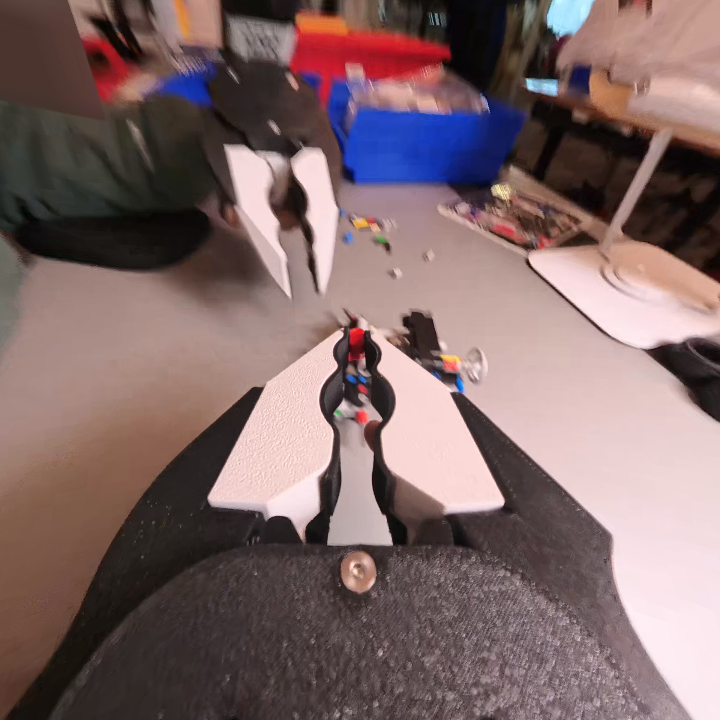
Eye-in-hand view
Q1. What is the distance between the camera and the surface at (627, 109)?
A1. 29.0 centimetres

Q2. How far off is the surface at (156, 117) from the surface at (627, 109)?
A2. 44.2 centimetres

Q3. The surface at (156, 117) is how far from the camera?
A3. 27.5 centimetres

Q4. The surface at (41, 147) or the surface at (561, 230): which one is farther away from the camera?
A4. the surface at (561, 230)

Q5. Distance from camera: which is greater, the surface at (323, 14) or the surface at (9, 379)?
A5. the surface at (323, 14)

